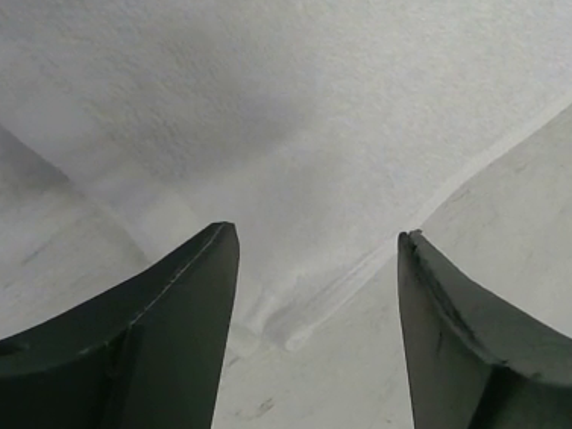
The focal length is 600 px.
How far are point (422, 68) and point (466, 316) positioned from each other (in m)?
0.127

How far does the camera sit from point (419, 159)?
0.714 ft

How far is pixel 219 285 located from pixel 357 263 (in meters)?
0.105

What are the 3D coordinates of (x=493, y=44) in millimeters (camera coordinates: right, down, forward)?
(74, -61, 205)

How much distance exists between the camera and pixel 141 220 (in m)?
0.181

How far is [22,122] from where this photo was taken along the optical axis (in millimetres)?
152

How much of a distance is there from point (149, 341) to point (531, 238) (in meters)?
0.232

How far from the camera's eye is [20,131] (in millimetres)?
153

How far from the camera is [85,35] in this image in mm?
147

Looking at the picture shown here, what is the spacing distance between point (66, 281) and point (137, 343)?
0.106 metres

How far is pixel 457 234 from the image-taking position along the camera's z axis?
0.250 m

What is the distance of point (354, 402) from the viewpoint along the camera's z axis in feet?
0.914

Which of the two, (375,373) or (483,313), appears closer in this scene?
(483,313)

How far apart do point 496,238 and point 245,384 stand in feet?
0.414

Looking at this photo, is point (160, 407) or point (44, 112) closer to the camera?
point (160, 407)

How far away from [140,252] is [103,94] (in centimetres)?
5.2

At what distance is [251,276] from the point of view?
211 millimetres

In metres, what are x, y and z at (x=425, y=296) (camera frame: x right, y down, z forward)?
(0.024, 0.014, 0.102)

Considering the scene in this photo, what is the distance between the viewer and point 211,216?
0.191 m

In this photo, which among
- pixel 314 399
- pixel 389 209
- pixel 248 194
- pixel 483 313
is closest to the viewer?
pixel 483 313

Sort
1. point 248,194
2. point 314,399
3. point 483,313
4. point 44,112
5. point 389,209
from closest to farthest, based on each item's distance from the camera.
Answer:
point 483,313, point 44,112, point 248,194, point 389,209, point 314,399

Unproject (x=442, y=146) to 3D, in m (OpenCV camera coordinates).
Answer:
(0.059, -0.026, 0.219)

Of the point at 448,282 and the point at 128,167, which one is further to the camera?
the point at 128,167
